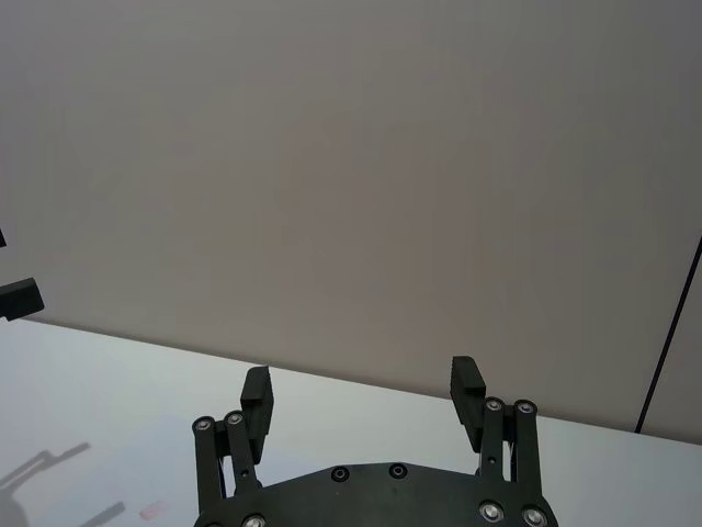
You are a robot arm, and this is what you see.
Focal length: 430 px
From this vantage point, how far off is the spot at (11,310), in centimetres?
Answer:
32.6
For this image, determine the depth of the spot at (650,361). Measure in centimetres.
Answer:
43.0
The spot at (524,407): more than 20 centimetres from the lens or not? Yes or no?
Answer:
no
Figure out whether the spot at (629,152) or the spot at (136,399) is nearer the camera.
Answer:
spot at (629,152)
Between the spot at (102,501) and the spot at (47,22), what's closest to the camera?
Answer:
spot at (102,501)
